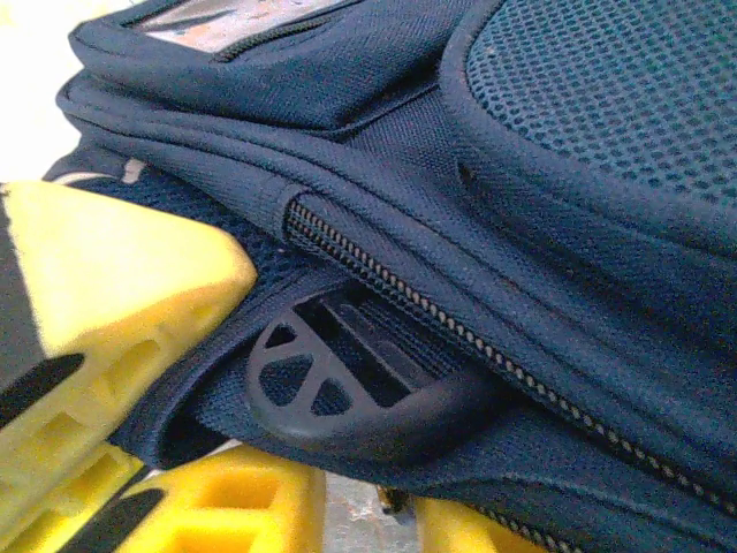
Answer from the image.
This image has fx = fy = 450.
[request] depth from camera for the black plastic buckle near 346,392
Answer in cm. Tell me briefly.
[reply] The black plastic buckle near 346,392 appears at a camera distance of 6.6 cm.
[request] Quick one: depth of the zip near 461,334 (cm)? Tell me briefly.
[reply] The depth of the zip near 461,334 is 6.9 cm.
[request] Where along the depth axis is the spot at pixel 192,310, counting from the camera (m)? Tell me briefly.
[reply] The camera sees the spot at pixel 192,310 at a depth of 0.075 m.
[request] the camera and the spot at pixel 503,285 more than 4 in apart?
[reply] No.
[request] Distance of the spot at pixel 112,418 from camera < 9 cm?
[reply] Yes.
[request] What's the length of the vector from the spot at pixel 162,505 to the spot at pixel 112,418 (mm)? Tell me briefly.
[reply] The spot at pixel 162,505 and the spot at pixel 112,418 are 18 mm apart.
